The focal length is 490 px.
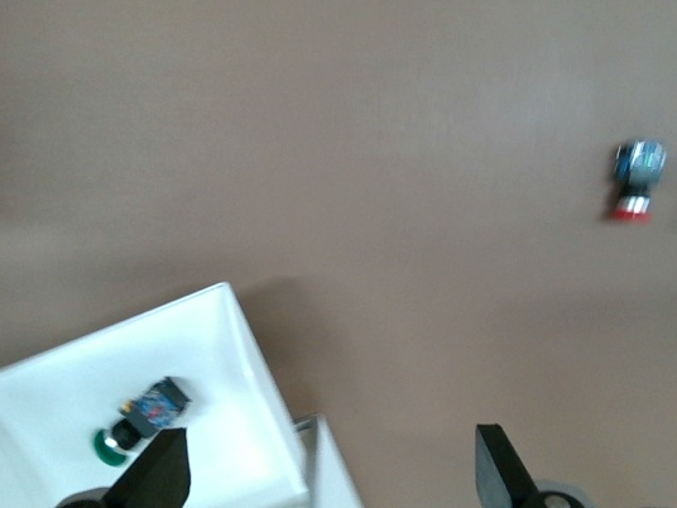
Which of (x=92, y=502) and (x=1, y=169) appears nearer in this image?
(x=92, y=502)

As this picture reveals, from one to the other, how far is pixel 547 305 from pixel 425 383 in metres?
0.159

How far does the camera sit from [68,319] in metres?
0.523

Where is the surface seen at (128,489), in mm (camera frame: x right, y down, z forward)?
(-50, 56, 117)

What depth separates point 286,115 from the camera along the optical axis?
1.612 feet

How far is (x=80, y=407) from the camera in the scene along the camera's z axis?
45.3 centimetres

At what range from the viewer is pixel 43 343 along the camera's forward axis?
1.728ft

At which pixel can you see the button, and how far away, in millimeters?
(140, 415), 422 millimeters

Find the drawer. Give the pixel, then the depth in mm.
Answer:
(249, 369), 402 mm

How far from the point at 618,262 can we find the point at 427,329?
22.0cm

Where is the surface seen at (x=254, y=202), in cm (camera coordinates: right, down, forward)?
(-8.5, -5.2, 50.4)

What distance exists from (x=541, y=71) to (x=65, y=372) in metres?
0.537

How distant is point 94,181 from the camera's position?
0.501m

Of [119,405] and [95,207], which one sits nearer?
[119,405]

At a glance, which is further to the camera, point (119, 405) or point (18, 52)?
point (18, 52)

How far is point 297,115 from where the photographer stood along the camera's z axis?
49.1 cm

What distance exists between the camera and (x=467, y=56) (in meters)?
0.482

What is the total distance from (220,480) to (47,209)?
0.320 meters

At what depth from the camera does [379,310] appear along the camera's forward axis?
522 mm
